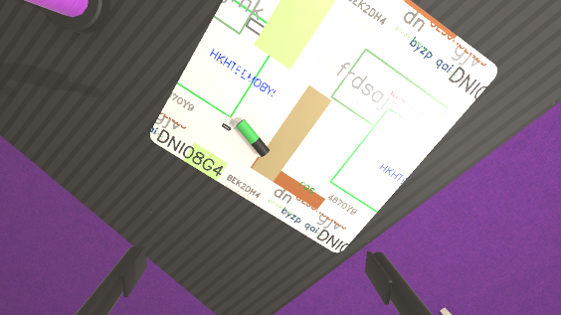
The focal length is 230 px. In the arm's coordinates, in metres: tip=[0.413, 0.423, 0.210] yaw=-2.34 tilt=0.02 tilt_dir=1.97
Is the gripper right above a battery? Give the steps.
Battery: at (253, 137)
Spot straight below the gripper: (257, 136)
Error right in the image ≈ -0.006 m
Error up in the image ≈ -0.001 m
Image right, in the arm's axes = (cos(yaw), sin(yaw)) = (cos(-2.34), sin(-2.34)) = (-0.696, -0.718)
Image up, in the arm's axes = (-sin(yaw), cos(yaw)) = (0.718, -0.696)
Move = error right × image right + error up × image up = -0.006 × (-0.696, -0.718) + (-0.001) × (0.718, -0.696) = (0.003, 0.005) m
Goal = tip + move = (0.413, 0.423) + (0.003, 0.005) = (0.416, 0.428) m
Length of the move = √(0.003² + 0.005²) = 0.006 m
Lined up (within 0.02 m)? 0.006 < 0.02, so yes
